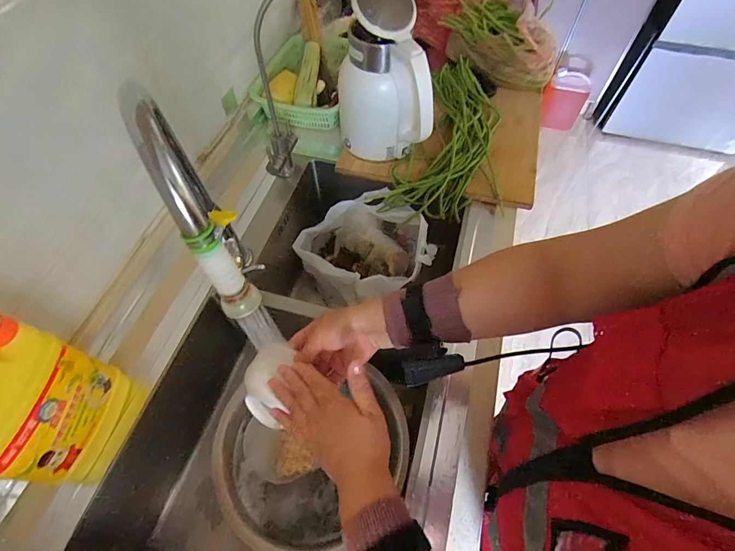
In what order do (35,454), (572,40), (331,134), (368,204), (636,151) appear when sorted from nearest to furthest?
1. (35,454)
2. (368,204)
3. (331,134)
4. (572,40)
5. (636,151)

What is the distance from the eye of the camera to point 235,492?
556mm

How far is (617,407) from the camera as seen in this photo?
259mm

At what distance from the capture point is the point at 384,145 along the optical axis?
71.9 cm

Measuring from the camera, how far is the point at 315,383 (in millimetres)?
429

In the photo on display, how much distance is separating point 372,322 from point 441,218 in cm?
34.6

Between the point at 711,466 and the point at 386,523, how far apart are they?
230 millimetres

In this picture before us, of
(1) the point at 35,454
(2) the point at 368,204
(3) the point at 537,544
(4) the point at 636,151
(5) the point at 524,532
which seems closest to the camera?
(3) the point at 537,544

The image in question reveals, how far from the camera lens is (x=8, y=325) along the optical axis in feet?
1.217

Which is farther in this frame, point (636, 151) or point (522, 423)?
point (636, 151)

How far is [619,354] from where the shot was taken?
272mm

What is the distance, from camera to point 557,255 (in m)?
0.376

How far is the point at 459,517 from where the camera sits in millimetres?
458

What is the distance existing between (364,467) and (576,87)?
2021 mm

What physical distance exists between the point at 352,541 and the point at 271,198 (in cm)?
67.0

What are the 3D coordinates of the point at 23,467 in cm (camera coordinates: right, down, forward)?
(-36.4, 20.4, 39.5)

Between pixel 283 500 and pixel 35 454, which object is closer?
pixel 35 454

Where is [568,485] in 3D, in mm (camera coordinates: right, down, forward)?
(157, 165, 293)

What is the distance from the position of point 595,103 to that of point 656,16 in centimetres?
37.6

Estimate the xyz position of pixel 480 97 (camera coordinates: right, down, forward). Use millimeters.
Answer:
(242, -382, 801)

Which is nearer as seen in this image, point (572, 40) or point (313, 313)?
point (313, 313)

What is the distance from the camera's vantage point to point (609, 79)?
1753 mm

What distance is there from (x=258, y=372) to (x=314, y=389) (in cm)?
10.7
